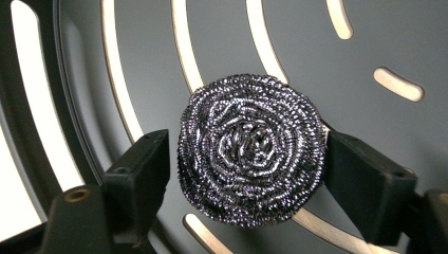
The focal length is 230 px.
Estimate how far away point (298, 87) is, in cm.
11.4
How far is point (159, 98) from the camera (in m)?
0.122
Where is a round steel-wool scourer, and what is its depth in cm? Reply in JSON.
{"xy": [250, 150], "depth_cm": 7.0}
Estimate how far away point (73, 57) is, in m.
0.125
